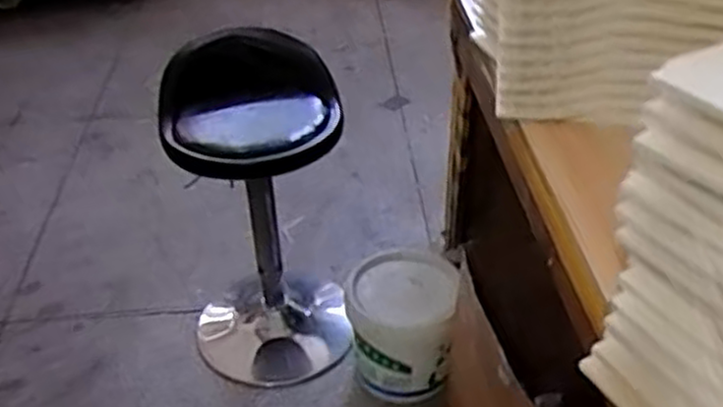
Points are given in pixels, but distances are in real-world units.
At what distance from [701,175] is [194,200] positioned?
1.845 metres

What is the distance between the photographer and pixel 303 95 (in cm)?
148.7

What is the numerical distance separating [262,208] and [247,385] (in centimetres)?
38.9

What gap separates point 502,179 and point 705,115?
1.211 meters

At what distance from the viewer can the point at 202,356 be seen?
172.1cm

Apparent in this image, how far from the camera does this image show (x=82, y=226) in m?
2.132

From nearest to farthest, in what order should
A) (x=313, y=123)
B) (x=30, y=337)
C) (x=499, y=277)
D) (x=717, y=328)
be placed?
1. (x=717, y=328)
2. (x=499, y=277)
3. (x=313, y=123)
4. (x=30, y=337)

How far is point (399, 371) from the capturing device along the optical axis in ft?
4.921

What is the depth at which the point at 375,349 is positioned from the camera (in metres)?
1.497

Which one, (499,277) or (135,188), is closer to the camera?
(499,277)

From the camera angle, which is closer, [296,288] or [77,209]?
[296,288]

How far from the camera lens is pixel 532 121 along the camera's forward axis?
941 millimetres

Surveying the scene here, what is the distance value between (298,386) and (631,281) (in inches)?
46.45

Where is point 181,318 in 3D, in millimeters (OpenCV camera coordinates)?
(-411, 262, 1766)

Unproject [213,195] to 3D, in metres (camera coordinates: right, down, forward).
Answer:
(-0.409, -0.023, 2.146)

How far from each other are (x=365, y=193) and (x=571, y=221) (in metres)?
1.102

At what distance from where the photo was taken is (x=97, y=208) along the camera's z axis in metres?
2.151

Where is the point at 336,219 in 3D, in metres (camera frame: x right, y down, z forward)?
(-0.064, 0.042, 2.023)

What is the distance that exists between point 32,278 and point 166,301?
13.27 inches

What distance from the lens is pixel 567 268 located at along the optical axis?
40.79 inches

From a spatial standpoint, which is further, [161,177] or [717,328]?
[161,177]

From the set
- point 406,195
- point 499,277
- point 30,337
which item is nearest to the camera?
point 499,277

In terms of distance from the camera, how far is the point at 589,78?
895 mm
